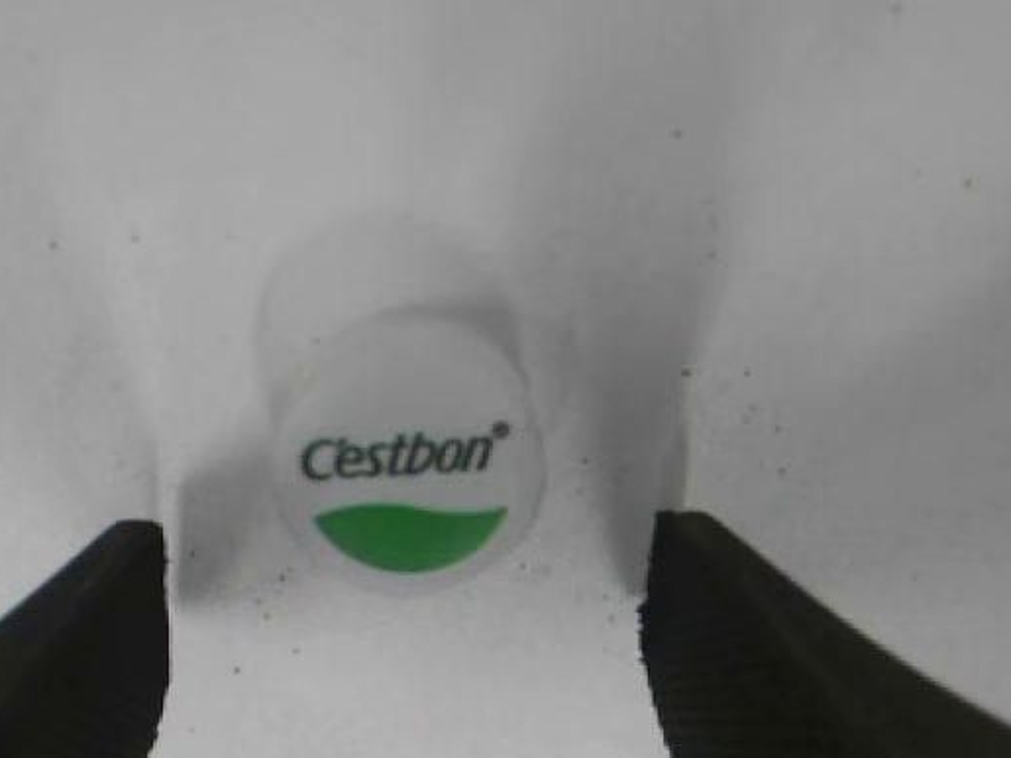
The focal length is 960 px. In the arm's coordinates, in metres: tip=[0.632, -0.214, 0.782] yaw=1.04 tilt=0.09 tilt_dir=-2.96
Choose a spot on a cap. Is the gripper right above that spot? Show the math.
Cap: at (399, 462)
Going straight down, the gripper lands at: (409, 590)
Gap right in the picture ≈ 0.000 m
Gap up in the picture ≈ 0.024 m
Picture right, in the arm's axes = (cos(yaw), sin(yaw)) = (cos(1.04), sin(1.04)) = (0.506, 0.862)
Picture up, in the arm's axes = (-sin(yaw), cos(yaw)) = (-0.862, 0.506)
Move = gap right * picture right + gap up * picture up = 0.000 * (0.506, 0.862) + 0.024 * (-0.862, 0.506) = (-0.021, 0.012) m
Goal = tip + move = (0.632, -0.214) + (-0.021, 0.012) = (0.611, -0.202) m
Distance to move = sqrt((-0.021)^2 + 0.012^2) = 0.024 m
Lined up (within 0.02 m)? 0.024 >= 0.02, so no
